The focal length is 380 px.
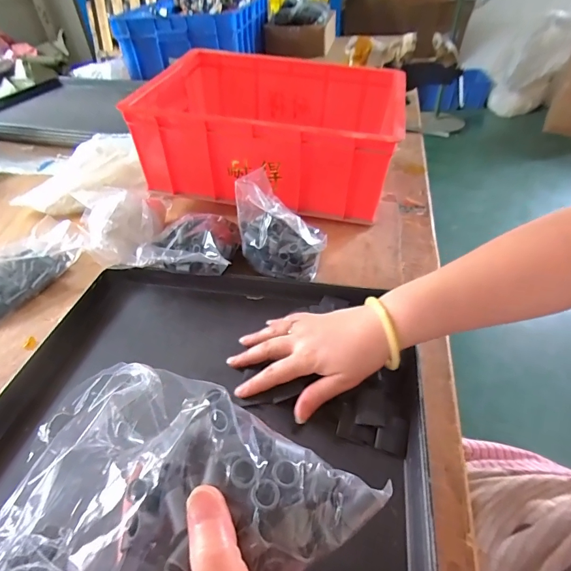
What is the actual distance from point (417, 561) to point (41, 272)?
53.6cm

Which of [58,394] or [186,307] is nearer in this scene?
[58,394]

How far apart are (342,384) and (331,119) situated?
0.61 metres

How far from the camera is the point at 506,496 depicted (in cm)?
39.8

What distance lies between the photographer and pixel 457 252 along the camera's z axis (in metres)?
1.76

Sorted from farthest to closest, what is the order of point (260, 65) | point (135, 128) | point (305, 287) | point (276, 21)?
point (276, 21) > point (260, 65) > point (135, 128) > point (305, 287)

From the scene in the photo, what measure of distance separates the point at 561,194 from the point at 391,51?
179.2cm

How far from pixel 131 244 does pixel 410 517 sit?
0.44 m

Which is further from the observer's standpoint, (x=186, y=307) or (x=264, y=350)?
(x=186, y=307)

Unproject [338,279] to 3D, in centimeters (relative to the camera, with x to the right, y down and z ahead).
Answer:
(7.0, -0.8, 50.1)

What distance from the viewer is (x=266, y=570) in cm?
17.7

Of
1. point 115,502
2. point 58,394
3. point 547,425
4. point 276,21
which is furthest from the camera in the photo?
point 276,21

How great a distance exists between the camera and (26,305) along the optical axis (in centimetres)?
48.5

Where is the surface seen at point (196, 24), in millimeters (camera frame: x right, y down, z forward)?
(-261, -769, 1113)

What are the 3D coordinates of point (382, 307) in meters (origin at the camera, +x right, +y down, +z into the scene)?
(0.089, 0.020, 0.347)

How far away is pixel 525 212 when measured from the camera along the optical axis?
6.825 feet

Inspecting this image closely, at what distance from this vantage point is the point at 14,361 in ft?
1.39

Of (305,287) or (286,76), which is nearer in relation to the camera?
(305,287)

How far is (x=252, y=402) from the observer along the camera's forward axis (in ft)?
1.20

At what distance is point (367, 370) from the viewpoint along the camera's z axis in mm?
342

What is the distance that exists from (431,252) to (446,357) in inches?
7.71

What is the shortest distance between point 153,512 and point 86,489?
0.115 ft

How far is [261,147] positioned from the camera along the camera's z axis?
0.53m
